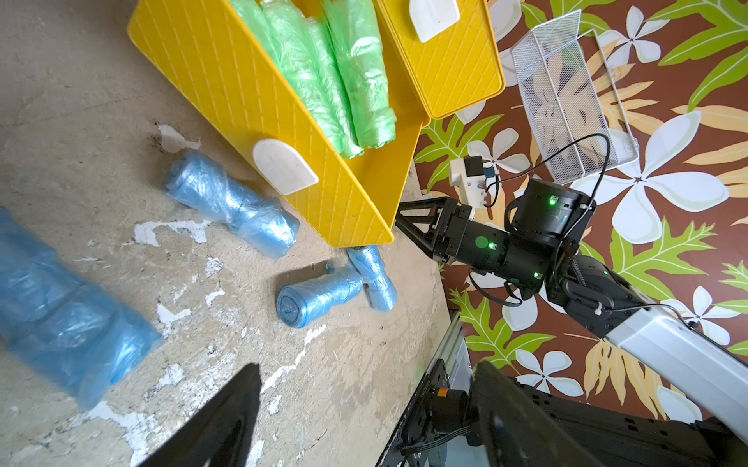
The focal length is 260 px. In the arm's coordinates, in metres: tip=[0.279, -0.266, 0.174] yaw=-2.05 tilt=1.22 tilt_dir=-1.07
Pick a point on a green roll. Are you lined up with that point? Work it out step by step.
Green roll: at (351, 15)
Where the gripper would land, going straight down: (172, 368)
Gap right in the image ≈ 0.001 m
Gap up in the image ≈ 0.226 m
Image right, in the arm's axes = (cos(yaw), sin(yaw)) = (cos(-2.05), sin(-2.05)) = (-0.461, -0.887)
Image up, in the arm's axes = (-sin(yaw), cos(yaw)) = (0.887, -0.461)
Move = gap right * image right + gap up * image up = 0.001 * (-0.461, -0.887) + 0.226 * (0.887, -0.461) = (0.200, -0.105) m
Target = tip + move = (0.279, -0.266) + (0.200, -0.105) = (0.479, -0.371) m
Length of the move = sqrt(0.200^2 + (-0.105)^2) = 0.226 m
Lined up (within 0.02 m)? 0.226 >= 0.02, so no
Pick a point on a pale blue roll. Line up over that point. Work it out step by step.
Pale blue roll: at (307, 299)
Where the gripper would land, going straight down: (172, 368)
Gap right in the image ≈ 0.081 m
Gap up in the image ≈ 0.051 m
Image right, in the arm's axes = (cos(yaw), sin(yaw)) = (cos(-2.05), sin(-2.05)) = (-0.461, -0.887)
Image up, in the arm's axes = (-sin(yaw), cos(yaw)) = (0.887, -0.461)
Move = gap right * image right + gap up * image up = 0.081 * (-0.461, -0.887) + 0.051 * (0.887, -0.461) = (0.008, -0.095) m
Target = tip + move = (0.279, -0.266) + (0.008, -0.095) = (0.287, -0.361) m
Length of the move = sqrt(0.008^2 + (-0.095)^2) = 0.095 m
Lined up to begin with (within 0.02 m)? 0.095 >= 0.02, so no
